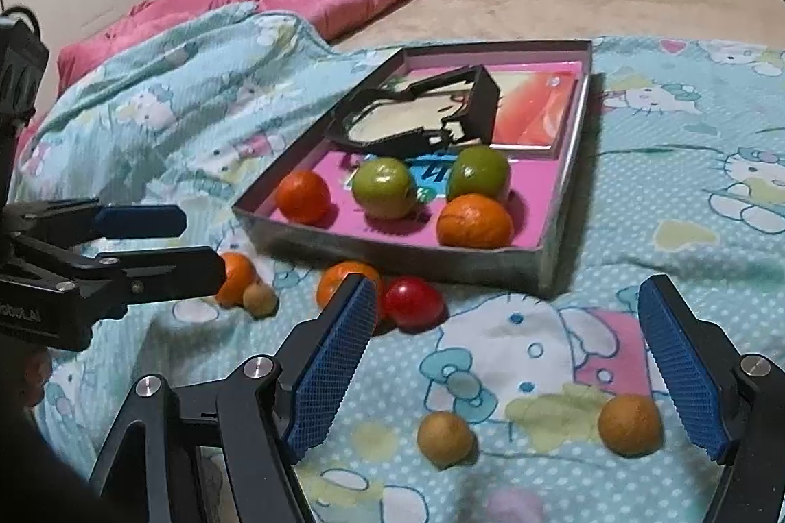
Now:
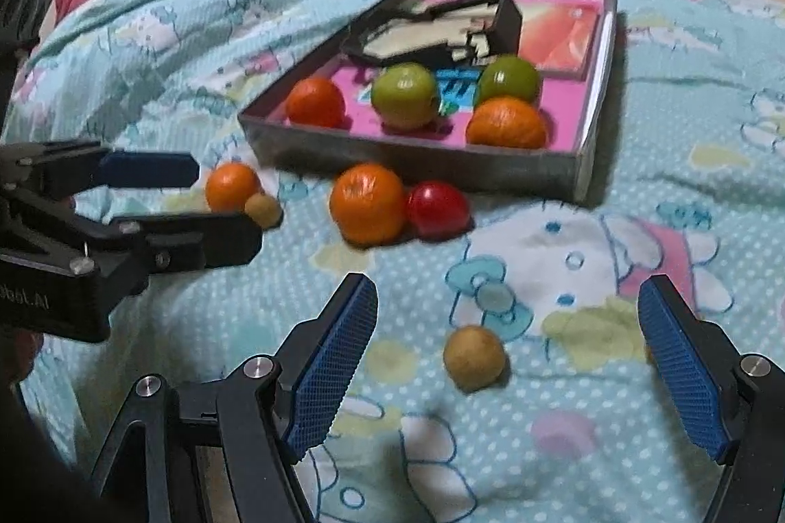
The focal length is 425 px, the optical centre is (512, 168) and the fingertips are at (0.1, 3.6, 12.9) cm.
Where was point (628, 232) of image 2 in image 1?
[584, 323]
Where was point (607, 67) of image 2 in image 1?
[577, 145]
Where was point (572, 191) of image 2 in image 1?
[536, 281]
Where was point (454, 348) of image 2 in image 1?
[425, 432]
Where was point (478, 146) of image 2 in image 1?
[445, 246]
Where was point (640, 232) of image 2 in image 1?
[597, 322]
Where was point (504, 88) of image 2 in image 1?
[471, 183]
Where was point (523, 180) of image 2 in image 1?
[491, 272]
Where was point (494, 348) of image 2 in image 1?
[460, 432]
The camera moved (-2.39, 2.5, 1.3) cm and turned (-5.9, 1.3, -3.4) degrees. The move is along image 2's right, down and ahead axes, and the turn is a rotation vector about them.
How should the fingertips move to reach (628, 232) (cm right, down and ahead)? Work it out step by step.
Match in image 1: (584, 323)
Lens distortion: small
Without the rotation = (584, 323) rotated by (5.9, -1.3, 3.4) degrees = (564, 278)
Disparity in x = 564 - 628 = -64 px
Pixels from centre = 564 - 512 = 52 px
Depth = (focal length · move right - pixels from centre · move ahead) / disparity = (425 · (-2.39) - 52 · 1.3) / (-64) = (-1015.75 - 67.6) / (-64) = -1083.35 / (-64) = 16.9 cm
Right of the camera ≈ 4.8 cm
Down from the camera ≈ 2.7 cm
From the fingertips = (right, down, depth) - fingertips = (4.8, 2.7, 16.9) - (0.1, 3.6, 12.9) = (4.7, -0.9, 4.0) cm
Between the fingers? no
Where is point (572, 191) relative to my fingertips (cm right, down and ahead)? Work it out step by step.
Match in image 1: (536, 281)
Lens distortion: small
Without the rotation = (536, 281) rotated by (5.9, -1.3, 3.4) degrees = (521, 236)
Disparity in x = 521 - 572 = -51 px
Pixels from centre = 521 - 512 = 9 px
Depth = (focal length · move right - pixels from centre · move ahead) / disparity = (425 · (-2.39) - 9 · 1.3) / (-51) = (-1015.75 - 11.7) / (-51) = -1027.45 / (-51) = 20.1 cm
Right of the camera = (x - centre x) · depth / focal length = (572 - 512) · 20.1 / 425 = 2.8 cm
Down from the camera = (y - centre y) · depth / focal length = (191 - 168) · 20.1 / 425 = 1.1 cm
From the fingertips = (right, down, depth) - fingertips = (2.8, 1.1, 20.1) - (0.1, 3.6, 12.9) = (2.7, -2.5, 7.2) cm
Between the fingers? no
